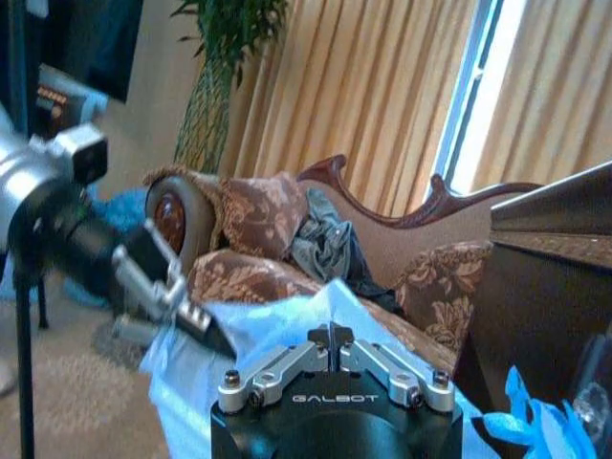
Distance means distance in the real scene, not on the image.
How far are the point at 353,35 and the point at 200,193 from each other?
1.818 m

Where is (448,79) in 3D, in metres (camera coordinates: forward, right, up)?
(2.130, 0.965, 0.814)

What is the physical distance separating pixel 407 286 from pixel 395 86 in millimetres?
1350

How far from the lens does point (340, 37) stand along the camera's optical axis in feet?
8.175

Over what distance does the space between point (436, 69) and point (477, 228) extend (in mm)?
1005

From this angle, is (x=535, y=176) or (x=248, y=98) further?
(x=248, y=98)

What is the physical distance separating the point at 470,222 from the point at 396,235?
38.4 centimetres

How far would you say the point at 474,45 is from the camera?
2.174 meters

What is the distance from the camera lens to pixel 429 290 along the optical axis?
54.33 inches

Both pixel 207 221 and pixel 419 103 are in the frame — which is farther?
pixel 419 103

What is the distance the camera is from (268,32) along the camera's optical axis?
223.7 cm

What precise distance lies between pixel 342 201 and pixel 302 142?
96.5 cm

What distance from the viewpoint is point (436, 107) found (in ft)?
7.126

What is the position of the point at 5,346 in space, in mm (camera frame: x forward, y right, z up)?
(1049, -1035, -280)

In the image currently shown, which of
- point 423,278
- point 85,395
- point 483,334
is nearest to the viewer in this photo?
point 483,334

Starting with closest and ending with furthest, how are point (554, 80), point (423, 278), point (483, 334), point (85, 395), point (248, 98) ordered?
point (483, 334), point (85, 395), point (423, 278), point (554, 80), point (248, 98)

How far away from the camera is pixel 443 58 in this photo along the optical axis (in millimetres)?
2133

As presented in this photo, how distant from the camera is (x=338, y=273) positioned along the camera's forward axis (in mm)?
1473

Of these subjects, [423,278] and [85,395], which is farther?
[423,278]

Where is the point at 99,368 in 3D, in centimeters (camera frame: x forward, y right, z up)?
(113.7, -77.5, -36.6)

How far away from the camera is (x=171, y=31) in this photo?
2504 millimetres

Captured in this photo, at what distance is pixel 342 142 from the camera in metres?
2.474

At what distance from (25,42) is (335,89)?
7.227 ft
